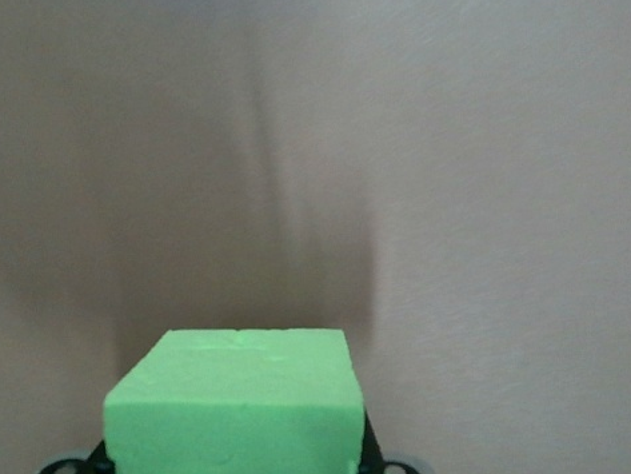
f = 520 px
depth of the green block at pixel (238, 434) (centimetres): 11.3
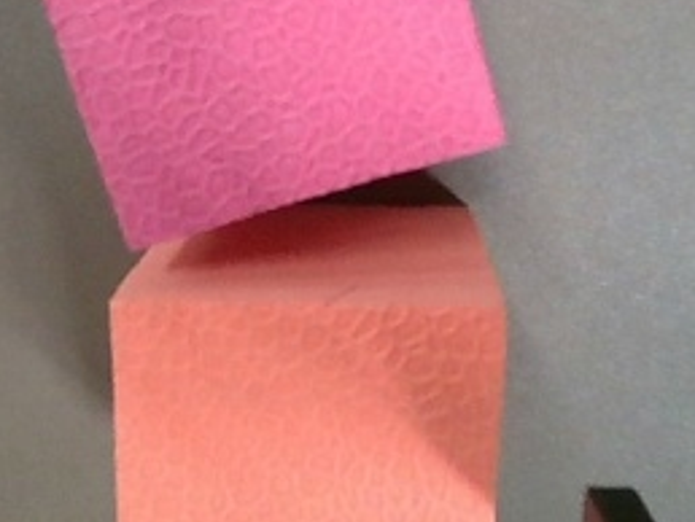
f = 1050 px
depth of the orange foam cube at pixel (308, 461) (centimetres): 16.3
